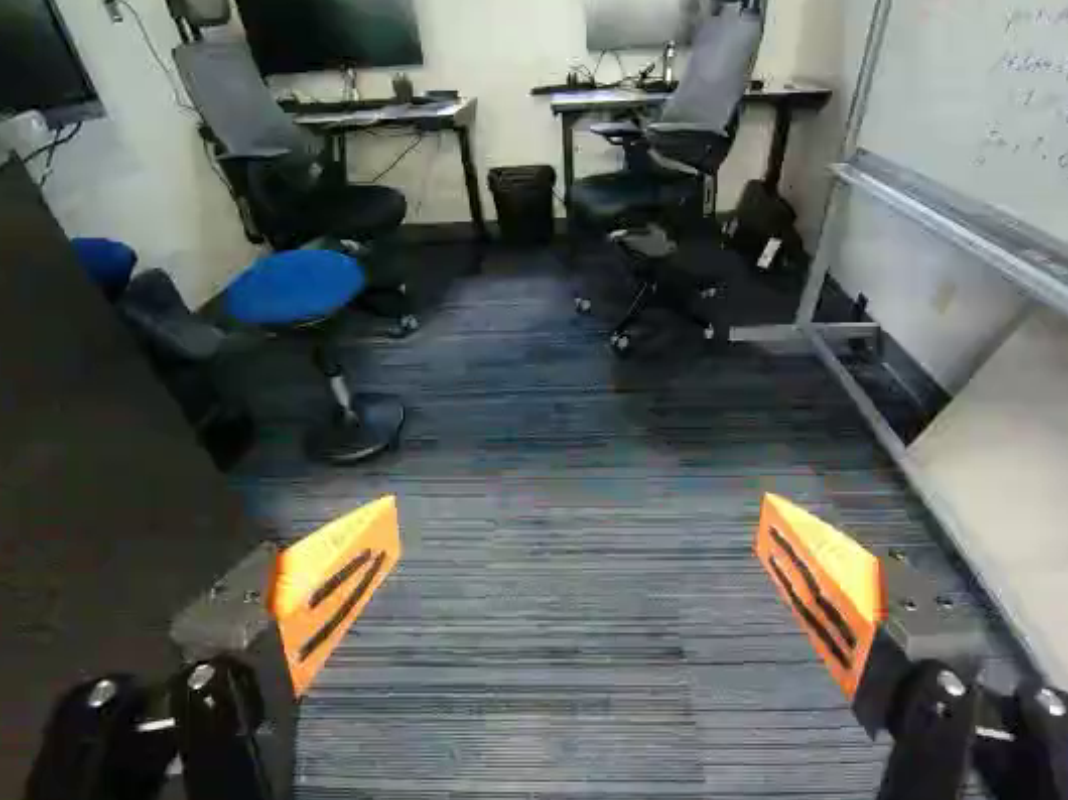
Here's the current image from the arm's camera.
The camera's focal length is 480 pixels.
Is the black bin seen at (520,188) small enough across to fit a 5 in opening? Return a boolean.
false

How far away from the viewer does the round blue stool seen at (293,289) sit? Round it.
Somewhere near 116 cm.

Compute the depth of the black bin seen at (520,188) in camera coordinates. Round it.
The camera is 260 cm from the black bin seen at (520,188).

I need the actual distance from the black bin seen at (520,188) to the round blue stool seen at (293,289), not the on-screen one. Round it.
Roughly 174 cm in a straight line.

